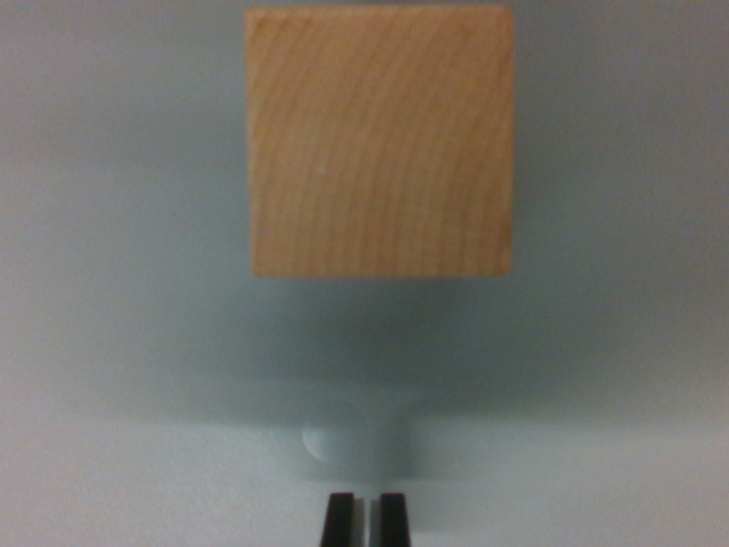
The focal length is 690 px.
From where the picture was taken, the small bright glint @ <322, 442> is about 16 centimetres away.
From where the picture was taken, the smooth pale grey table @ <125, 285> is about 16 centimetres away.
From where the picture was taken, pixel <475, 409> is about 16 centimetres away.
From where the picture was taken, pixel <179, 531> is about 16 centimetres away.
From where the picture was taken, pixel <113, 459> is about 16 centimetres away.
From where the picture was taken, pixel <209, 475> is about 16 centimetres away.
